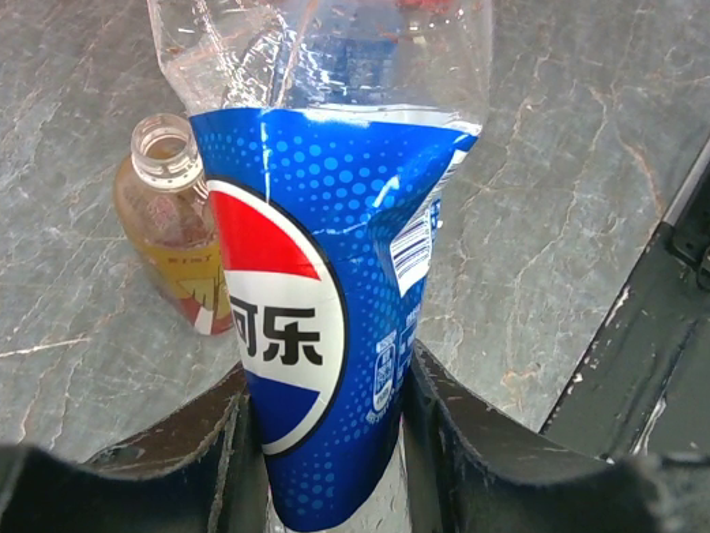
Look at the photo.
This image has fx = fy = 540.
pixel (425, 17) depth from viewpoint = 97 mm
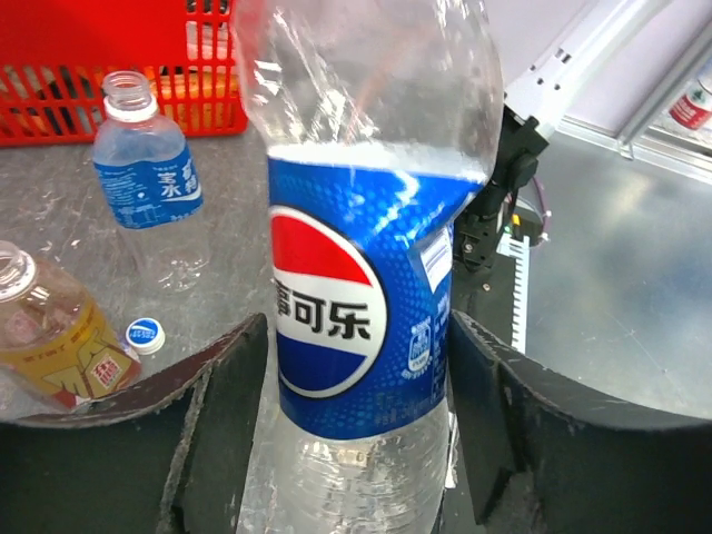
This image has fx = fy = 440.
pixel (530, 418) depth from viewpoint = 81 mm
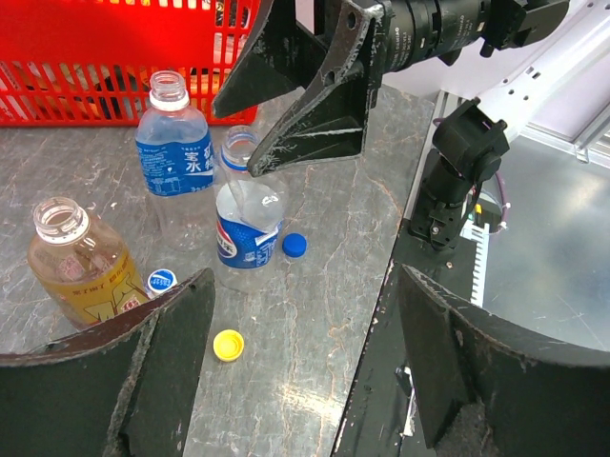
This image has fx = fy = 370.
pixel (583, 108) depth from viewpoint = 700 mm
